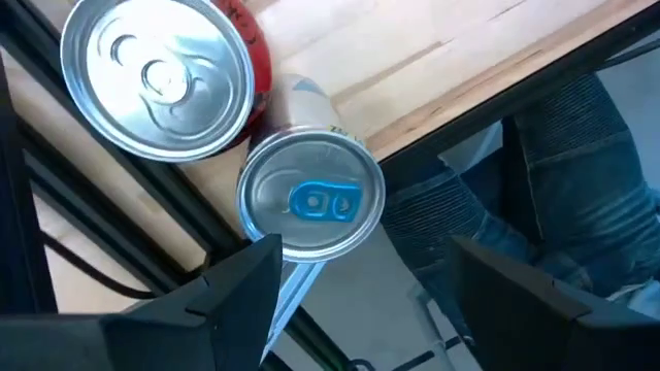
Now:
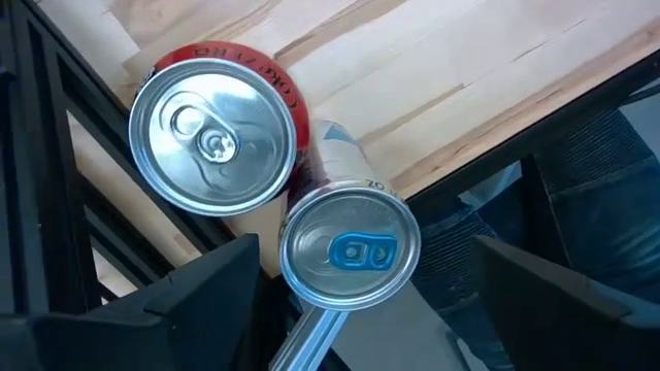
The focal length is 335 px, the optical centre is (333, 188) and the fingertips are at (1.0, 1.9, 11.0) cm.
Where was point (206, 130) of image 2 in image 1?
[153, 63]
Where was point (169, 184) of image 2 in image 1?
[114, 125]
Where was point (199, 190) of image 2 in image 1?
[149, 132]
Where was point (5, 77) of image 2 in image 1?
out of view
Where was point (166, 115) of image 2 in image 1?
[105, 44]
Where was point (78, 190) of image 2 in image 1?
[12, 129]
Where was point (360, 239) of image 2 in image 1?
[322, 188]
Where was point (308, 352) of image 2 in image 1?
[279, 308]
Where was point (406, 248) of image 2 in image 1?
[371, 198]
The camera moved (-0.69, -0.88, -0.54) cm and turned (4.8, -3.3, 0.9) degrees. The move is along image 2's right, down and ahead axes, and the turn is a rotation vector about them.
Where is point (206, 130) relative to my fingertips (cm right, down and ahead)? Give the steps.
Match in image 1: (153, 63)
Lens distortion: small
With the camera's turn undone = (153, 63) rotated by (-4.8, 3.3, -0.9) degrees = (180, 100)
Parallax in y = 100 - 130 = -30 px
Pixels from centre = 100 - 188 = -88 px
Depth = (focal length * move down - pixels from centre * move ahead) / parallax = (335 * (-0.88) - (-88) * (-0.54)) / (-30) = (-294.8 - 47.52) / (-30) = -342.32 / (-30) = 11.4 cm
Right of the camera = (x - centre x) * depth / focal length = (206 - 333) * 11.4 / 335 = -4.3 cm
Down from the camera = (y - centre y) * depth / focal length = (130 - 188) * 11.4 / 335 = -2.0 cm
From the fingertips = (right, down, depth) - fingertips = (-4.3, -2.0, 11.4) - (1.0, 1.9, 11.0) = (-5.3, -3.9, 0.4) cm
Between the fingers? no
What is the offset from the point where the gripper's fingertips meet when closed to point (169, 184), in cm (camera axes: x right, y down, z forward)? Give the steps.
Match in image 1: (114, 125)
Lens distortion: small
With the camera's turn undone = (114, 125) rotated by (-4.8, 3.3, -0.9) degrees = (142, 158)
Parallax in x = 142 - 169 = -27 px
Pixels from centre = 142 - 333 = -191 px
Depth = (focal length * move right - pixels from centre * move ahead) / parallax = (335 * (-0.69) - (-191) * (-0.54)) / (-27) = (-231.15 - 103.14) / (-27) = -334.29 / (-27) = 12.4 cm
Right of the camera = (x - centre x) * depth / focal length = (169 - 333) * 12.4 / 335 = -6.1 cm
Down from the camera = (y - centre y) * depth / focal length = (184 - 188) * 12.4 / 335 = -0.1 cm
From the fingertips = (right, down, depth) - fingertips = (-6.1, -0.1, 12.4) - (1.0, 1.9, 11.0) = (-7.1, -2.0, 1.4) cm
Between the fingers? no
